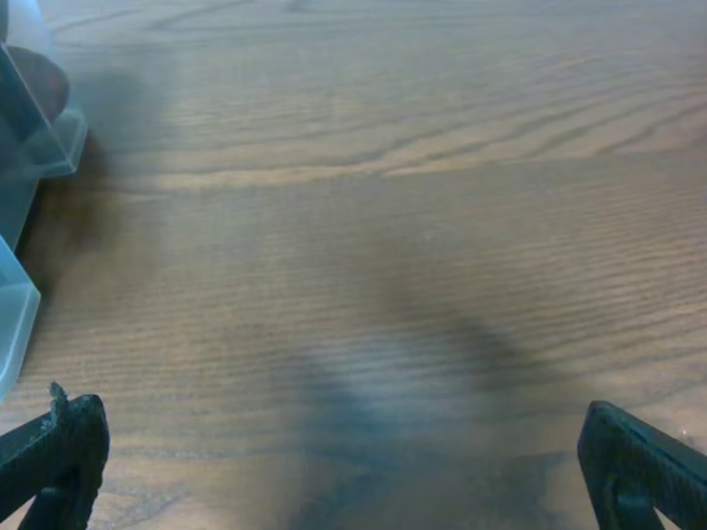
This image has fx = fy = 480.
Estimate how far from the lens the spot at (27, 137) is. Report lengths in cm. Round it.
Approximately 29 cm.
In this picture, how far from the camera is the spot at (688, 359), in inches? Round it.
Approximately 9 in.
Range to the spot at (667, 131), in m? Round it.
Approximately 0.32 m.
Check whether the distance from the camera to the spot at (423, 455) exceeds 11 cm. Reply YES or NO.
YES.
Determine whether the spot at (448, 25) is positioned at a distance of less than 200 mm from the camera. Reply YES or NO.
NO.
